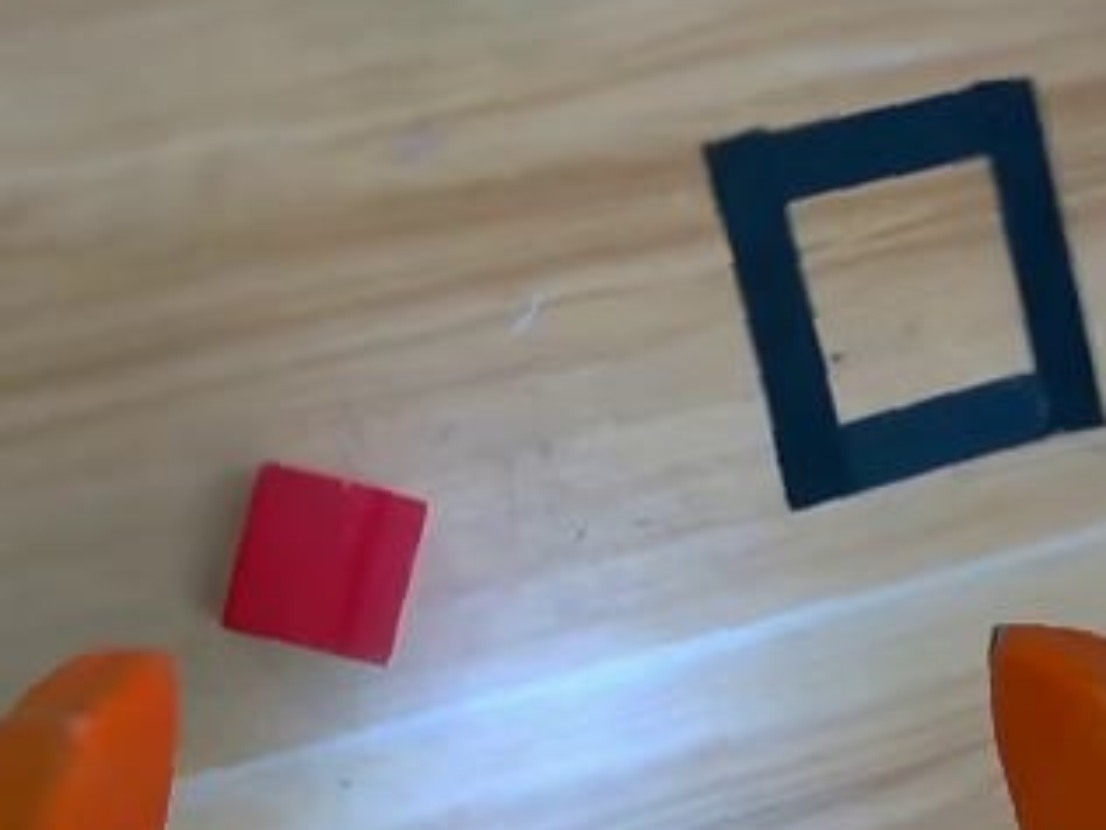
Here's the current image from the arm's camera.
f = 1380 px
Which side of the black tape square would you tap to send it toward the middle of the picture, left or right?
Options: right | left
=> right
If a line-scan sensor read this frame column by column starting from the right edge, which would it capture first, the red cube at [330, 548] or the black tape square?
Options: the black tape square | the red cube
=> the black tape square
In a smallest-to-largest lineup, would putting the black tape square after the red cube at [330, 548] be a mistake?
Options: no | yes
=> no
